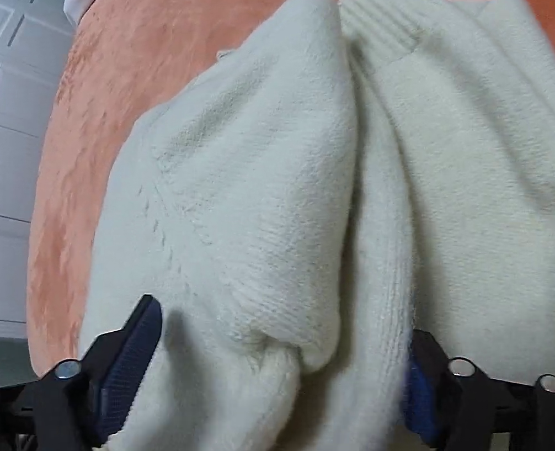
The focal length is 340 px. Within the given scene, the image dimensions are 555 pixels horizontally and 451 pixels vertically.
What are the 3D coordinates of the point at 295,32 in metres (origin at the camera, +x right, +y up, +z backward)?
(0.008, 0.081, -0.127)

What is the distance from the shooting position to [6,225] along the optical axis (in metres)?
0.986

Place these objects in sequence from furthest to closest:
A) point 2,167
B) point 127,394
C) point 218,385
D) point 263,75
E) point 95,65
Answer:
1. point 2,167
2. point 95,65
3. point 263,75
4. point 218,385
5. point 127,394

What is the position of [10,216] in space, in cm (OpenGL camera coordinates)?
(-102.4, 2.7, -101.3)

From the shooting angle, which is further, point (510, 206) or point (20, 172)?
point (20, 172)

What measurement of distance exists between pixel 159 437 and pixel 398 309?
0.316 feet

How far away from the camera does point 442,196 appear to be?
0.120 meters

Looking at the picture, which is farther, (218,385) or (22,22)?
(22,22)

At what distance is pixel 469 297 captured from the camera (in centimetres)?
10.7

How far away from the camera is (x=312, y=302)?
0.302 ft

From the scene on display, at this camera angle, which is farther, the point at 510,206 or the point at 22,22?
the point at 22,22

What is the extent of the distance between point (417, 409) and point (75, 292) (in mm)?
422

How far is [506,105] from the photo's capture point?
0.331ft

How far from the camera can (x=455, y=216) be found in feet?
0.379

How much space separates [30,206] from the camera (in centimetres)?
110.8

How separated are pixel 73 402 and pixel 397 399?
3.38 inches

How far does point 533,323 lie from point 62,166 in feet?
2.142

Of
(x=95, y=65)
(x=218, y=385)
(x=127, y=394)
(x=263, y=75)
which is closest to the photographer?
(x=127, y=394)

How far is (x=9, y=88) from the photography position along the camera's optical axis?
3.604 feet

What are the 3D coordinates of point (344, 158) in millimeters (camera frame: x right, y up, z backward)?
(21, 21, -105)

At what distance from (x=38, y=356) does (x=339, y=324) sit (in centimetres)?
61.5

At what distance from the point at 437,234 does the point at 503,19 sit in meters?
0.110

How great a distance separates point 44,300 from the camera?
18.27 inches
